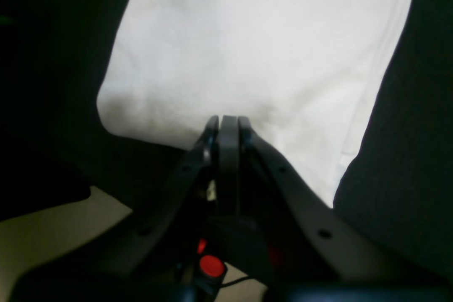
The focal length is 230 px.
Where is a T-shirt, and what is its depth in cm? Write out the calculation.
Location: (258, 63)
Opposite edges: (122, 20), (373, 104)
Size in pixels = sqrt((373 - 122)^2 + (104 - 20)^2) = 265 px
Physical size: about 21.9 cm
Distance = focal length * physical size / size in pixels = 230 * 21.9 / 265 = 19.0 cm
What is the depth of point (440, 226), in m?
0.161
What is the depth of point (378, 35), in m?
0.159
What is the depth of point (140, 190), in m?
0.240
